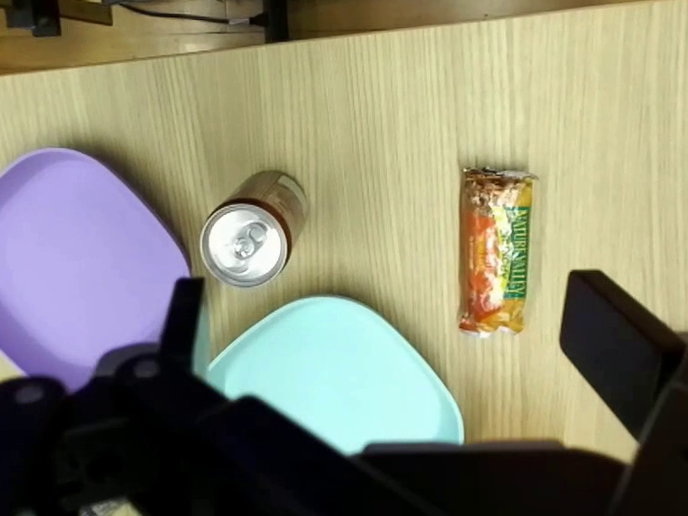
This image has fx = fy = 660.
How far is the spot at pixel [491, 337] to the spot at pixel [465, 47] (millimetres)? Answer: About 214 mm.
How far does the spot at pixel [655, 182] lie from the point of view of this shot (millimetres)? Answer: About 477 mm.
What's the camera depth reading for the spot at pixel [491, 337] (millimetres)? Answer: About 519 mm.
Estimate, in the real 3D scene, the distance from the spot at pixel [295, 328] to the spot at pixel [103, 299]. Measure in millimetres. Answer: About 159 mm.
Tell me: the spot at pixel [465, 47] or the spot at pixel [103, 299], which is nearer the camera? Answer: The spot at pixel [465, 47].
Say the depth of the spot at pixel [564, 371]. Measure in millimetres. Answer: About 524 mm.
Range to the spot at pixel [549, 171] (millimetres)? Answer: About 479 mm.
